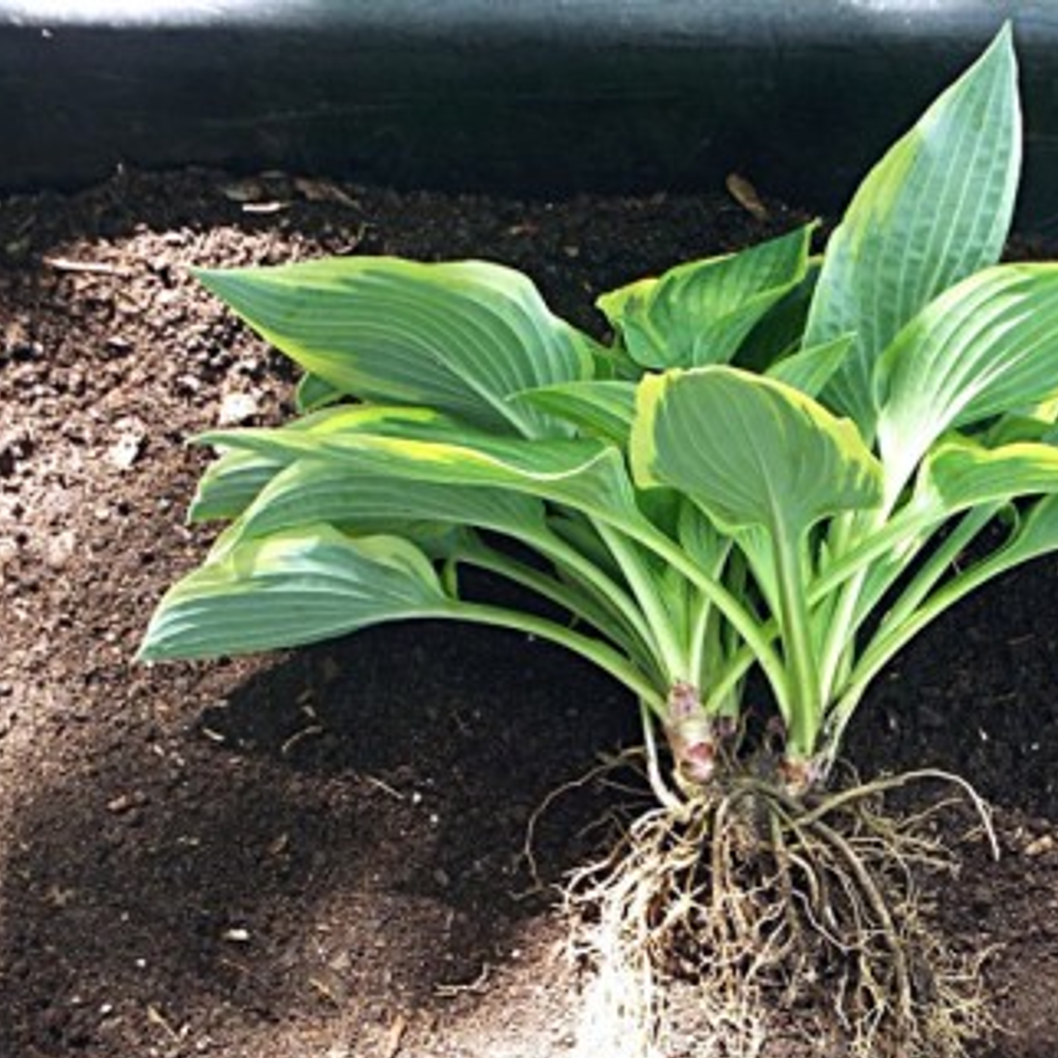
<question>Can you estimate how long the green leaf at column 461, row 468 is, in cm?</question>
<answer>14.5 cm</answer>
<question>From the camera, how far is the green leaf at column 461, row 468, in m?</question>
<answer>0.951 m</answer>
